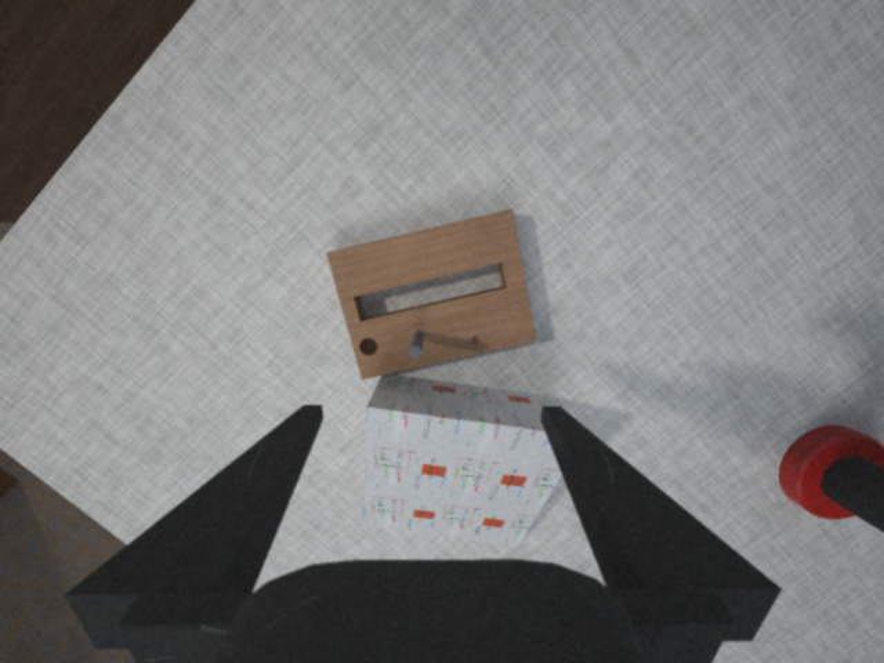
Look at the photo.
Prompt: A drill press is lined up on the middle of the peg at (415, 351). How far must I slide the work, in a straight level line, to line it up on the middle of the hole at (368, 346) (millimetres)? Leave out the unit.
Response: 43

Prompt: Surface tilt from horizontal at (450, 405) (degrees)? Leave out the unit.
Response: 90

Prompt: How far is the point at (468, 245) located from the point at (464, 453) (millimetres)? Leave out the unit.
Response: 164

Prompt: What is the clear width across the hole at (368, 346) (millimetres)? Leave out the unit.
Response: 15

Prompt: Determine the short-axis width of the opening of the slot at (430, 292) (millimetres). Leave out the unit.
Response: 21

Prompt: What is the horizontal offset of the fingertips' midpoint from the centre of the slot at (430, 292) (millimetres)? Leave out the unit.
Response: 31

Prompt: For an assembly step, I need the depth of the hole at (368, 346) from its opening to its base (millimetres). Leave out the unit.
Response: 14

